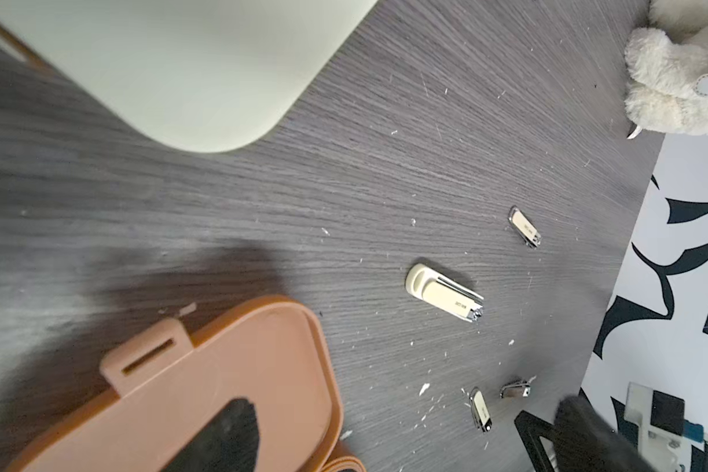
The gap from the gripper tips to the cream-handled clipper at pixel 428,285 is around 14.1 cm.
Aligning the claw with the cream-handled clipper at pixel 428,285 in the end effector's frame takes 1.9 cm to the right and 6.0 cm down.
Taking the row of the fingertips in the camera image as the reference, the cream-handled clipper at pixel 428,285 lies above it.
